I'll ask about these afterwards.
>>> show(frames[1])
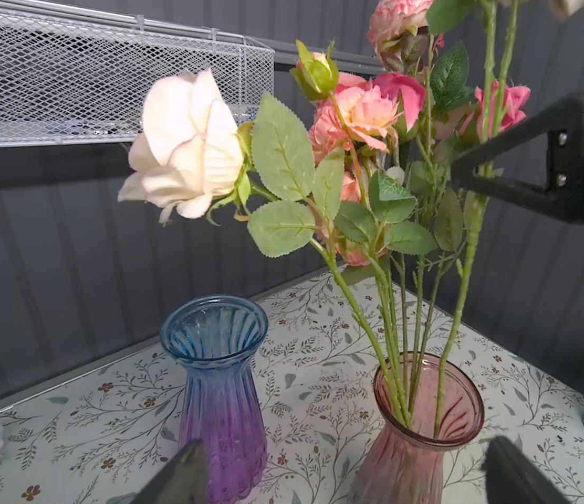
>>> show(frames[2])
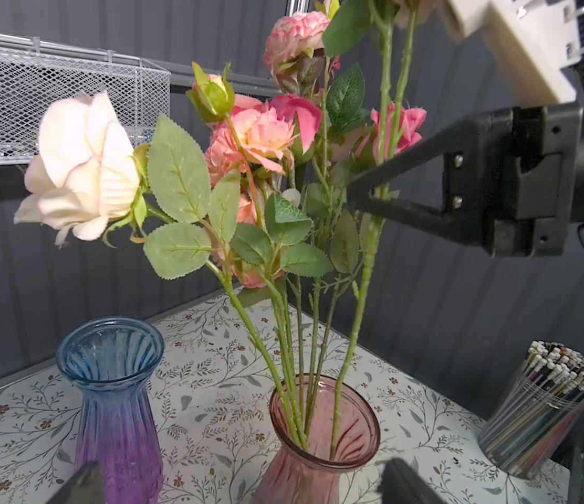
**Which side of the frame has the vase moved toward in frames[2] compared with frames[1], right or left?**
left

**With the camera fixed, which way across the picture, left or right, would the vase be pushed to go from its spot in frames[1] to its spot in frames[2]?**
left

